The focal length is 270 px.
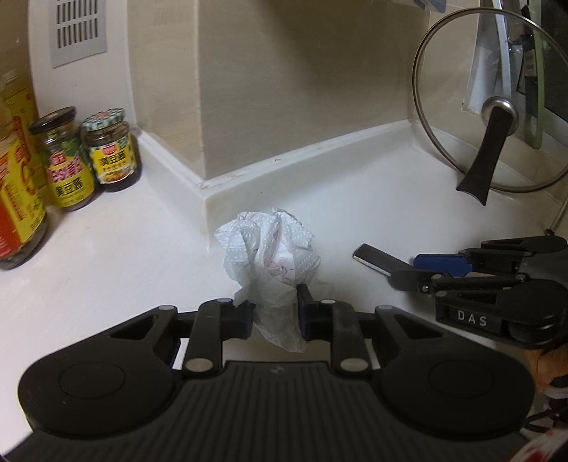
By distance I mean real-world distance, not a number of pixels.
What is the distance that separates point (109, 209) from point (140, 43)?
8.09 inches

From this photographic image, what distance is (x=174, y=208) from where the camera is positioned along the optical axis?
27.0cm

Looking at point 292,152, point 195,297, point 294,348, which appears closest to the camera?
point 294,348

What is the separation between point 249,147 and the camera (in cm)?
23.3

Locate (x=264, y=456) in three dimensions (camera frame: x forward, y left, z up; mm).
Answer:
(35, 2, -41)

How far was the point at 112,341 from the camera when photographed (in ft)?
0.21

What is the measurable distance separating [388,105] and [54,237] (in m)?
0.51

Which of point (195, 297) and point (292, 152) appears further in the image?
point (292, 152)

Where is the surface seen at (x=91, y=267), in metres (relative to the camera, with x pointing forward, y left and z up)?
(0.211, 0.179, -0.039)

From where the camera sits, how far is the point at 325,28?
0.680ft

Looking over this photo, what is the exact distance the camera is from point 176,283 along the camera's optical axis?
0.682ft

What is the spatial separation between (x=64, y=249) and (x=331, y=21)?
371mm

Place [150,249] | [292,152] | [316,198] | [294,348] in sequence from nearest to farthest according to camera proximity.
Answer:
[294,348] → [150,249] → [292,152] → [316,198]

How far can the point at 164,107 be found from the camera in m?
0.23

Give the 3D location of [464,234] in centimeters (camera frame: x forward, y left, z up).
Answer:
(27.8, -24.1, -0.9)

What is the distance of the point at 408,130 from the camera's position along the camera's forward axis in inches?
17.45

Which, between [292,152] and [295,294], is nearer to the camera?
[295,294]

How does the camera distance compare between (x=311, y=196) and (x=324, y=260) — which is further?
(x=311, y=196)

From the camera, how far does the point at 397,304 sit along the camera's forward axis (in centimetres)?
20.1

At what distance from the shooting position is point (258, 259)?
0.15 m

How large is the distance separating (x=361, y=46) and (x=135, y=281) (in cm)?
35.1

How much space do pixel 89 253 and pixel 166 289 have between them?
4.24 inches

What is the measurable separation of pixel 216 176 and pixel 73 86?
0.871 ft
